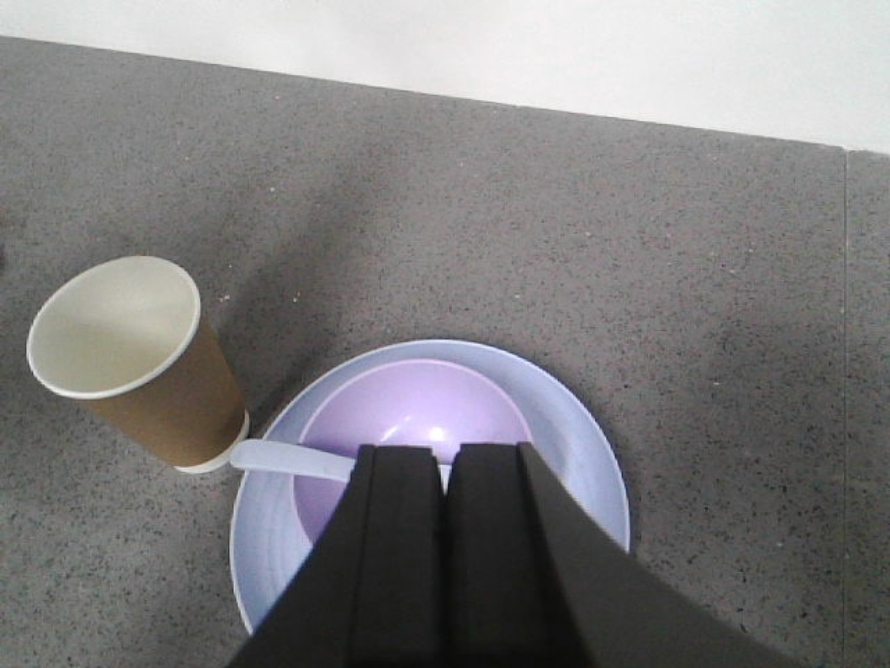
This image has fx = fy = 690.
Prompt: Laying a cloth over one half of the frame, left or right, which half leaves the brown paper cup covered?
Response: left

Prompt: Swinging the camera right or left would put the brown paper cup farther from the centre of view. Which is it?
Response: right

